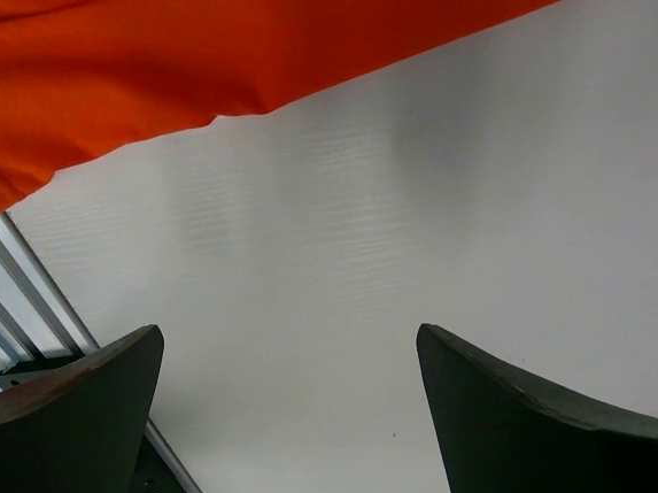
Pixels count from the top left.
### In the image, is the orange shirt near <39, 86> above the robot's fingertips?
Yes.

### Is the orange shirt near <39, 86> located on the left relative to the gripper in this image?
Yes.

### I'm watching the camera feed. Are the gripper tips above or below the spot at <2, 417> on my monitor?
Above.

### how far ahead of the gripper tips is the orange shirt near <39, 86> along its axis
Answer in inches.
Around 3.3 inches.

